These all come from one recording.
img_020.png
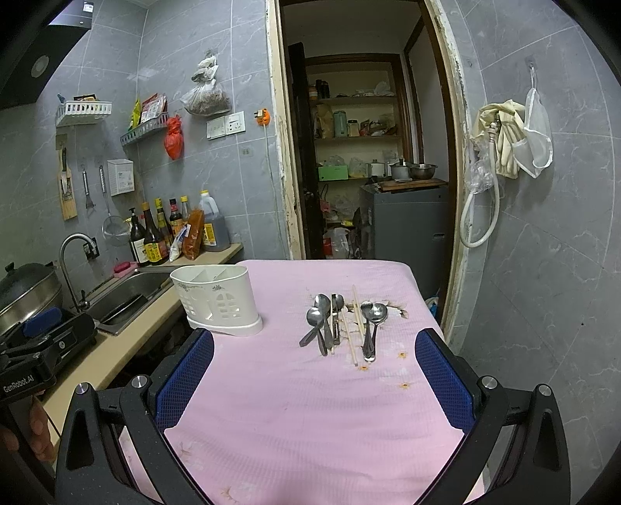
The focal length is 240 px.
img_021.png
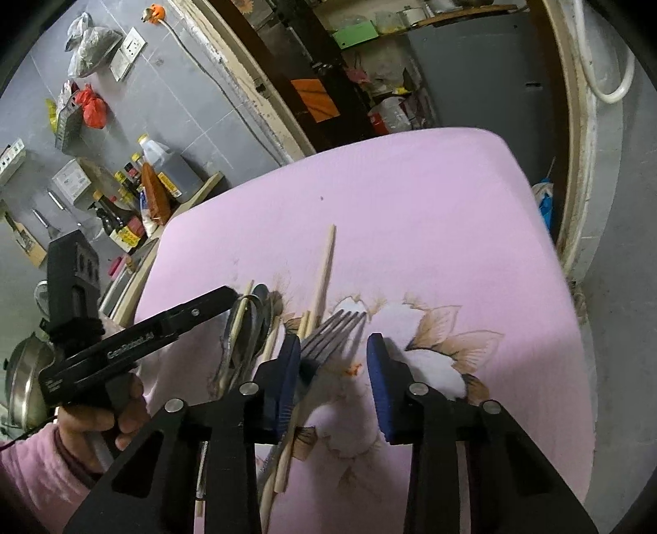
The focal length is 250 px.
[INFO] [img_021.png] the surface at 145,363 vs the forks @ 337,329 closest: The forks @ 337,329.
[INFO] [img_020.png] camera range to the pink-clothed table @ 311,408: 27.5cm.
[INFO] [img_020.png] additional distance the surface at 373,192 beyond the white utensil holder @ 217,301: 81.8cm.
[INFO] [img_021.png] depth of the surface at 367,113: 113.4cm.
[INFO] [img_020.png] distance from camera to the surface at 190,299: 42.7cm.
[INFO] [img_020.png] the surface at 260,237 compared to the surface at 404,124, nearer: The surface at 260,237.
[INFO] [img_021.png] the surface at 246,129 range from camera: 50.5cm.
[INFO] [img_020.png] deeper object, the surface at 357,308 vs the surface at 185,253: The surface at 185,253.
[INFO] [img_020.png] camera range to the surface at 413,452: 19.0cm.
